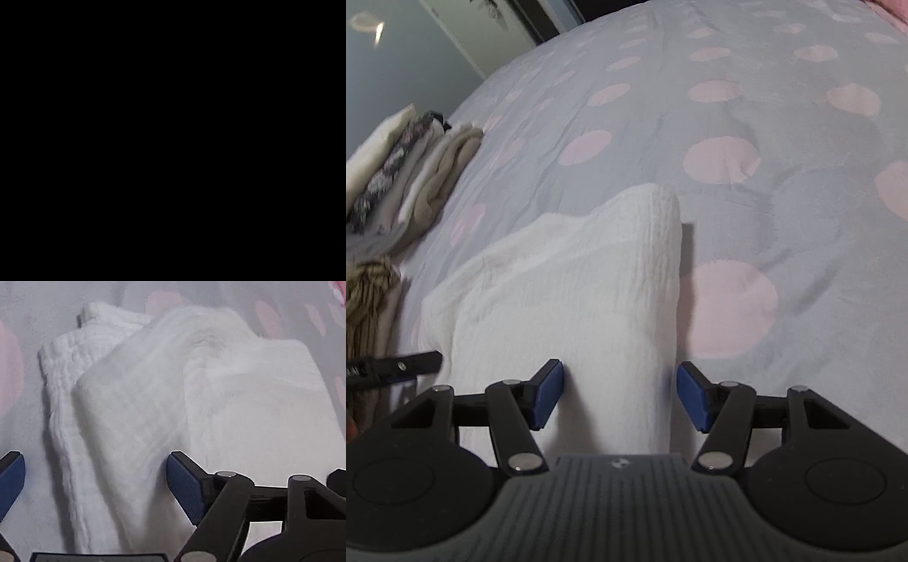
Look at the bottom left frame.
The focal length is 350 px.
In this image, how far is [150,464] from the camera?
152 mm

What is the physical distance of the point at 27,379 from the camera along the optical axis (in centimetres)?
15.9

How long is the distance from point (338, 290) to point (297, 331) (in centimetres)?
43.2

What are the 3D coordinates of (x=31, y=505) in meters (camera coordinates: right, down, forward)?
(-0.061, 0.039, 0.139)

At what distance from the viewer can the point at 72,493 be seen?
0.144 meters

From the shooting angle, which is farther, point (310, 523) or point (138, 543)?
point (138, 543)

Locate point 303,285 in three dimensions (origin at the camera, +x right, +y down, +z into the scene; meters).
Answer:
(0.240, -0.226, 0.543)

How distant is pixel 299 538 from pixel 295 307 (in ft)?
1.512

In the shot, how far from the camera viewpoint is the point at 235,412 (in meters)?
0.206

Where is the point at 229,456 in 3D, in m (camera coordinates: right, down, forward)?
(0.032, 0.020, 0.190)

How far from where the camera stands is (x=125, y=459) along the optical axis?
14.7 cm

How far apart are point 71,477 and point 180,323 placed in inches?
4.19

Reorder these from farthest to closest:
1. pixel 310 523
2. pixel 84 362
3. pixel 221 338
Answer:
pixel 221 338, pixel 84 362, pixel 310 523

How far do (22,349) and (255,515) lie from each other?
0.137 metres

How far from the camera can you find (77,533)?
14.0 centimetres

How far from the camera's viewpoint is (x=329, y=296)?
2.149ft

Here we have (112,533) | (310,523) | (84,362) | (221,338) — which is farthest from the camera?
(221,338)

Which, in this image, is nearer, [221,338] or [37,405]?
[37,405]

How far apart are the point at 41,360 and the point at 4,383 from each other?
2.6cm

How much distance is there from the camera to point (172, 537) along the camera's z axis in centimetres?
15.0

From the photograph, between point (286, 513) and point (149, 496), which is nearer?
point (286, 513)

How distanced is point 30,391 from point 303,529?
0.450 ft

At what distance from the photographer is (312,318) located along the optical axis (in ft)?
1.609
